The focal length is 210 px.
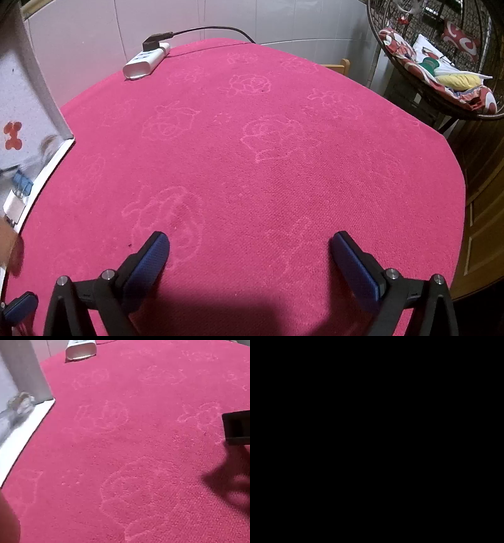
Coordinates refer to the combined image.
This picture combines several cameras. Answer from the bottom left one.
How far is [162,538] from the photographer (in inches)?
3.96

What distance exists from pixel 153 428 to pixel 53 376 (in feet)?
0.71

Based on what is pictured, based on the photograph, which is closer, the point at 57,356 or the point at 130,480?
the point at 130,480

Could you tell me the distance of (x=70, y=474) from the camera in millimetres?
145

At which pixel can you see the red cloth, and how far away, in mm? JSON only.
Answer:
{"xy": [168, 473], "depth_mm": 135}

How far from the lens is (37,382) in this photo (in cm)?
22.0

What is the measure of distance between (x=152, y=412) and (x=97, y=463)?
73 millimetres

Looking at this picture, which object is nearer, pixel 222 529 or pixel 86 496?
pixel 222 529

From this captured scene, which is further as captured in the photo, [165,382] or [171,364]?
[171,364]

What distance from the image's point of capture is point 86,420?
19.6 cm

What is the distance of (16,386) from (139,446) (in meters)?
0.16

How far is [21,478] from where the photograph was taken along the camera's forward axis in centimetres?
15.1

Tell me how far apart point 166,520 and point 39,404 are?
0.640 ft

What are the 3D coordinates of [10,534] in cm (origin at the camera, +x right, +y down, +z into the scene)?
(-6.8, 4.7, 10.0)

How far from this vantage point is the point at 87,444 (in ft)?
0.55

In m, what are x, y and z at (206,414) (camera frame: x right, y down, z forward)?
(0.071, -0.027, 0.182)

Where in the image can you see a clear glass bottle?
(12, 414)

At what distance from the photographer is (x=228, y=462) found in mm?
136

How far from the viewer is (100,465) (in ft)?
0.48
